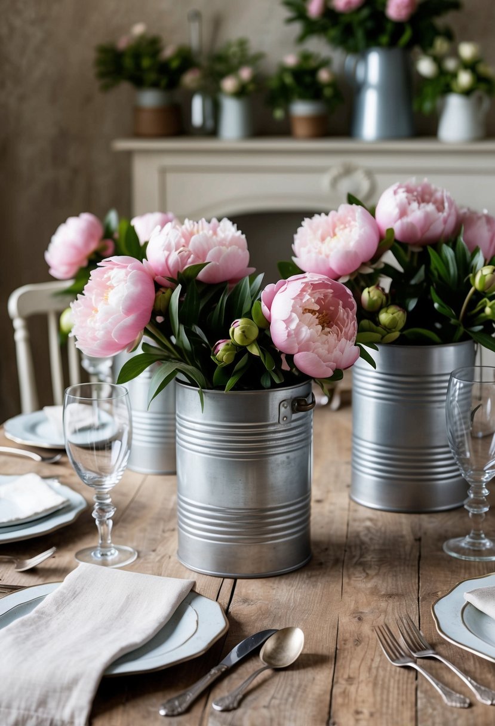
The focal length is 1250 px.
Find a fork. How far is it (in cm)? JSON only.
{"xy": [408, 661], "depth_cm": 111.9}
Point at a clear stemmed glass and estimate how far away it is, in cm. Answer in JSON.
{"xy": [100, 458], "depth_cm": 129.2}
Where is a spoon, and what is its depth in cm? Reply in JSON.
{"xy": [271, 658], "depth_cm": 111.7}
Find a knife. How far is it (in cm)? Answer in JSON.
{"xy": [213, 674], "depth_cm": 108.9}
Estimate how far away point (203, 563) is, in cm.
128.6
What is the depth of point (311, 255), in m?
1.335
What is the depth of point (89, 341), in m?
1.224
